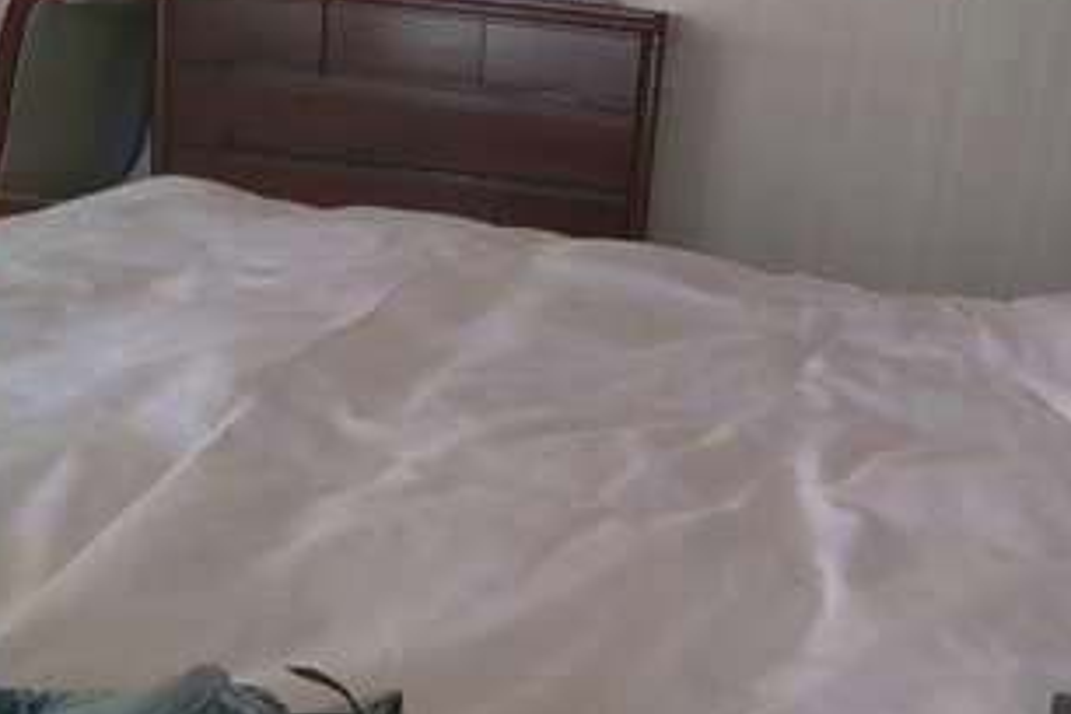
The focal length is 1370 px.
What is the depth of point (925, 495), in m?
0.883
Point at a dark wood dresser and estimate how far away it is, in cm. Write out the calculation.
Pixel: (327, 89)
Edges: (155, 70), (653, 122)
Size in pixels = √((653 − 155)² + (122 − 70)²) = 501 px
Actual size ≈ 113.1 cm
Distance from the camera = focal length × actual size / size in pixels = 1370 × 113.1 / 501 = 309.3 cm
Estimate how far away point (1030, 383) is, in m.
1.262
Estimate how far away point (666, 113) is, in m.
3.537
